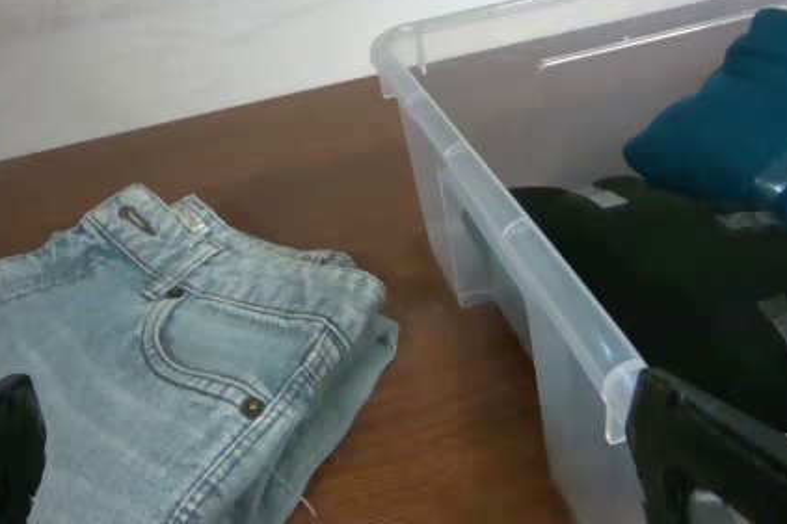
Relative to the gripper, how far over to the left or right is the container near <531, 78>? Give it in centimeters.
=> 11.3 centimeters to the right
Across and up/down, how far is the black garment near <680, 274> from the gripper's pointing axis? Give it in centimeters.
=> 13.7 centimeters to the right, 6.5 centimeters down
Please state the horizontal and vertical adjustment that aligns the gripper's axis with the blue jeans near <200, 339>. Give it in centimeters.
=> 7.0 centimeters to the left, 12.6 centimeters down
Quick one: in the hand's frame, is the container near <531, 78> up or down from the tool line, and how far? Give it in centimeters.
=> 2.6 centimeters down
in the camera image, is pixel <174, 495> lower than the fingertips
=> yes
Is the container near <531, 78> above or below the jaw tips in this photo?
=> above
